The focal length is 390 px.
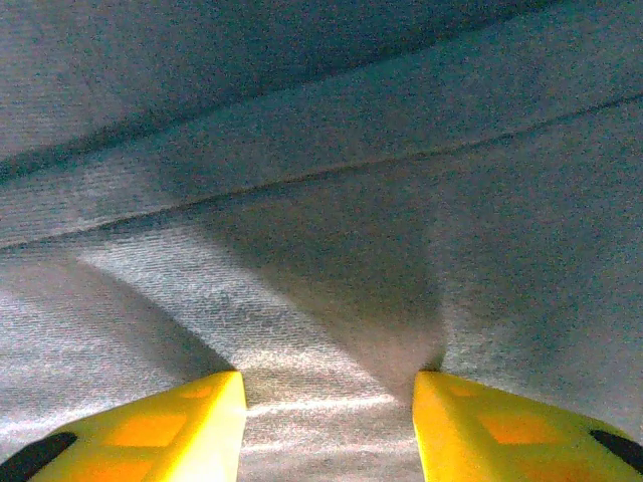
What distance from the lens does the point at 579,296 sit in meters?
0.075

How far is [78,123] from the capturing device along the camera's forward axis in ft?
0.201

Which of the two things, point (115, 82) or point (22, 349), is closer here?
point (115, 82)

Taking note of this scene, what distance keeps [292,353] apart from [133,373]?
1.62 inches

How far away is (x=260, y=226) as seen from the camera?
71 mm

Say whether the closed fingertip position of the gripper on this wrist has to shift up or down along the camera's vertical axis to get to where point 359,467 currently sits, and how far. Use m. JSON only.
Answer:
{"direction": "down", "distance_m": 0.032}

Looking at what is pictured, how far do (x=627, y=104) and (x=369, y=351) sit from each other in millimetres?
63

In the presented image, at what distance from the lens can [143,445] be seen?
62mm

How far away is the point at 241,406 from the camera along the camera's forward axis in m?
0.091

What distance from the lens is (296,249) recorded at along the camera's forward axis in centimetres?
7.3

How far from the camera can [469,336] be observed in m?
0.083

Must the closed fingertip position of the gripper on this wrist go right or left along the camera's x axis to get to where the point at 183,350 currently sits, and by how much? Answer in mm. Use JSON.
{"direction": "left", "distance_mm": 33}

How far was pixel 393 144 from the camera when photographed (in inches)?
2.37

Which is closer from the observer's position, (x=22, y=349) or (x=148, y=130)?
(x=148, y=130)

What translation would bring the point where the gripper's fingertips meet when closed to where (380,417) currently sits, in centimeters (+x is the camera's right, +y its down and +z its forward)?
(1.3, 1.0, 0.8)

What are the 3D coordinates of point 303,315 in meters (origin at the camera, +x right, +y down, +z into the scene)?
(-0.004, 0.015, 0.082)

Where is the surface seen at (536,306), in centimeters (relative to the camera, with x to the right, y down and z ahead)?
(4.2, 1.2, 7.7)

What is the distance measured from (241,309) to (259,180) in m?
0.030

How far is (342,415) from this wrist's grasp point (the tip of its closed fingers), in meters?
0.010

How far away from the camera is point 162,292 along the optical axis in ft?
0.262

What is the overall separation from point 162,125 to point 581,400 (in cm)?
10.7

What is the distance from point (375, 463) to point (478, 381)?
46 mm

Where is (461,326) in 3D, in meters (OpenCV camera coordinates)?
(0.029, 0.017, 0.081)

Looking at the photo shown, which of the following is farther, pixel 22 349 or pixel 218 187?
pixel 22 349
